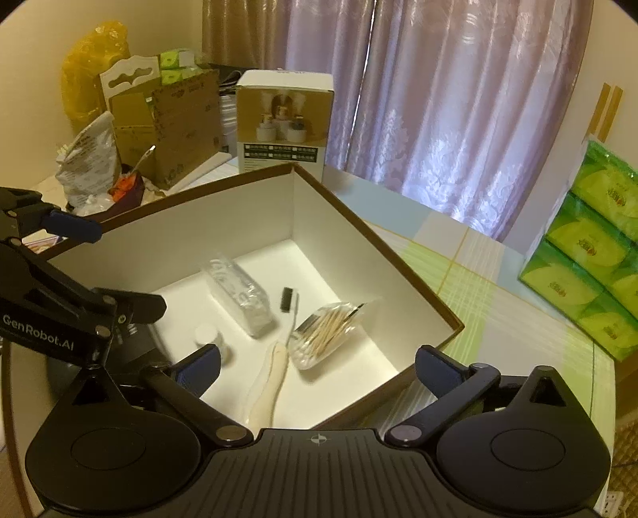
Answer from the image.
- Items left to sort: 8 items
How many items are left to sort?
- 8 items
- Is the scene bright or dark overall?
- Bright overall
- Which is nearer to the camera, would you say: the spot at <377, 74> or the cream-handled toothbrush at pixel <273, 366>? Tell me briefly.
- The cream-handled toothbrush at pixel <273, 366> sits closer.
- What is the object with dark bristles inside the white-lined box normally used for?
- Brushing teeth
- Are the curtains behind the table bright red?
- No, they are a pale purple-pink and tan.
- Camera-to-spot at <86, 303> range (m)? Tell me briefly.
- Approximately 0.104 m.
